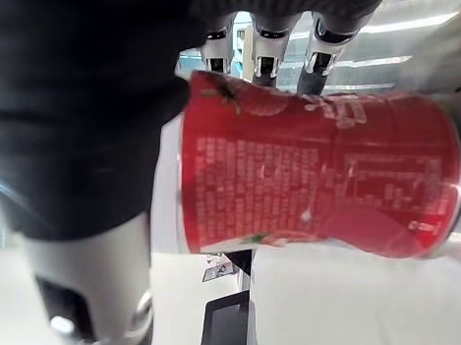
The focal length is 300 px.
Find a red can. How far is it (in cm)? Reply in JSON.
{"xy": [282, 167], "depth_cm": 8.8}
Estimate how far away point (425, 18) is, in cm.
13.2
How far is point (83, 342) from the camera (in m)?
0.067
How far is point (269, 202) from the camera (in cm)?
9.1
